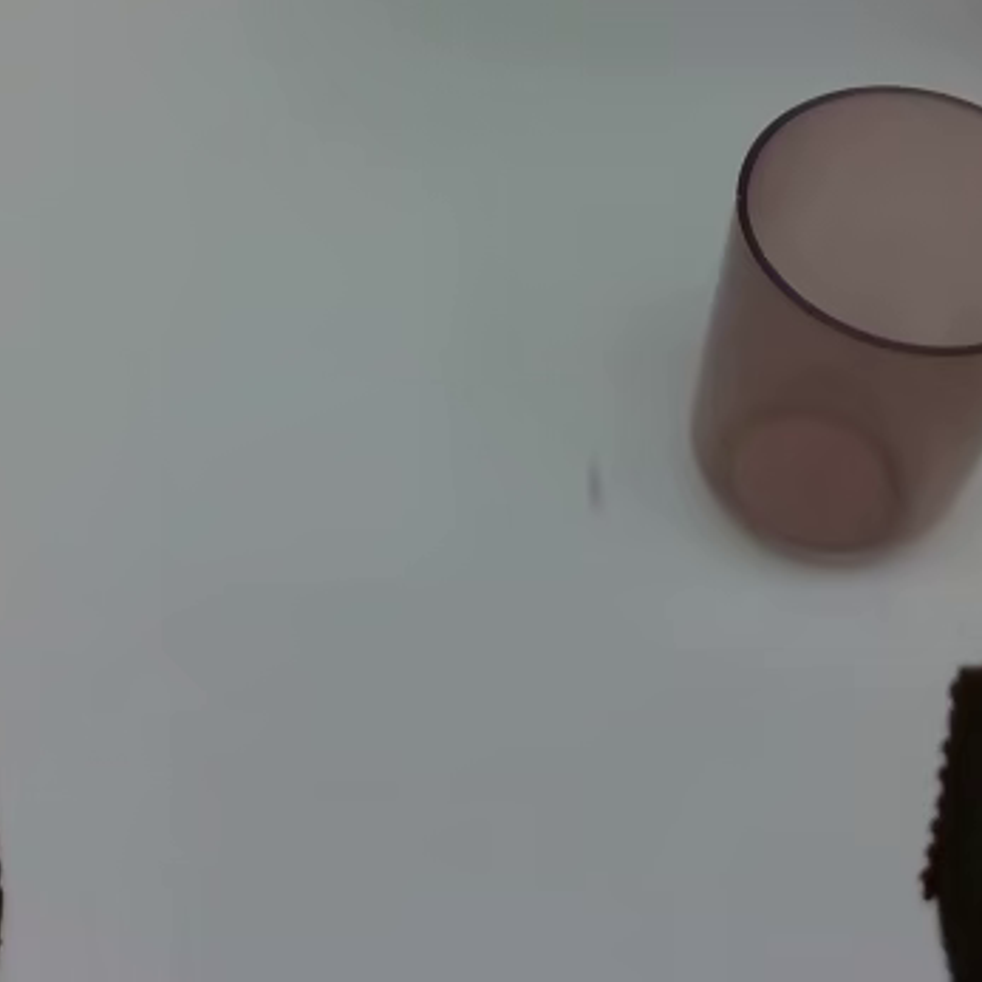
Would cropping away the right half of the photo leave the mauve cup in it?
no

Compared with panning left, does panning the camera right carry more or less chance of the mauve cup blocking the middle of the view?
more

